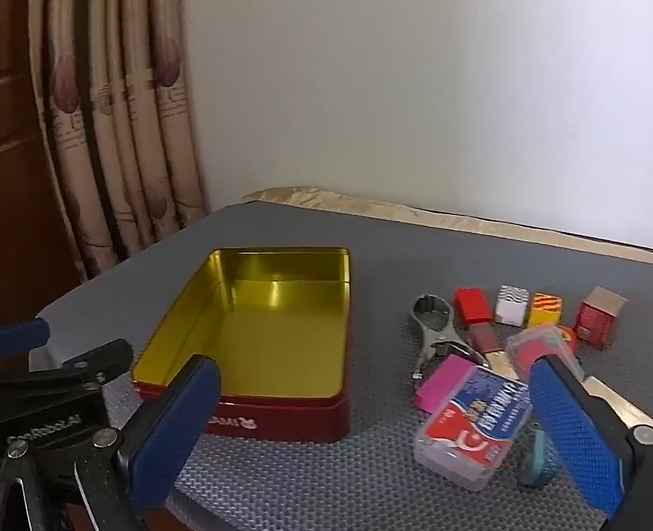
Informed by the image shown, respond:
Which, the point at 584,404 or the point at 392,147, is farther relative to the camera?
the point at 392,147

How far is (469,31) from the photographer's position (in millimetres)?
440

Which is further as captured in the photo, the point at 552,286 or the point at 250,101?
the point at 250,101

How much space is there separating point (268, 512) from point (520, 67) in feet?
1.96

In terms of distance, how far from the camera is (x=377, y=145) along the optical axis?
0.63 metres

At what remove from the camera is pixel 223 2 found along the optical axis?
26.49 inches

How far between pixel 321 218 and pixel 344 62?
0.951 feet

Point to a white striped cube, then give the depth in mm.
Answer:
(512,305), 337 mm

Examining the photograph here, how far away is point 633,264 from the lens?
1.310 ft

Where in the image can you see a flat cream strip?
(619, 401)

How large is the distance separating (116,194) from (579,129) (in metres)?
0.98

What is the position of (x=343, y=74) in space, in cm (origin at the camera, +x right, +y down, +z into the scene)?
(2.3, -34.4, 60.2)

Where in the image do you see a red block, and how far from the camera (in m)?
[470,303], 0.360 m

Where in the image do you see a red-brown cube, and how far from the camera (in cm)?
(600, 318), 27.8 cm

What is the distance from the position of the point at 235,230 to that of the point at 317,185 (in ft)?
0.67

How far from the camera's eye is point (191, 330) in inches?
14.95

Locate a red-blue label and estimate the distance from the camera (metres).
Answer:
(473, 428), 0.212 metres

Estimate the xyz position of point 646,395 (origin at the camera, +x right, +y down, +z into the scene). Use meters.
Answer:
(0.280, 0.122, 0.220)

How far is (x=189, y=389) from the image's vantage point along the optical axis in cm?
9.1

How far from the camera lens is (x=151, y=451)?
0.07 m

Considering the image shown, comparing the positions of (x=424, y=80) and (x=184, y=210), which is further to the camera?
(x=184, y=210)

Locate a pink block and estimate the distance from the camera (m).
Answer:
(443,383), 0.268 m

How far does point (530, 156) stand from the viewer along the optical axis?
47.9 cm
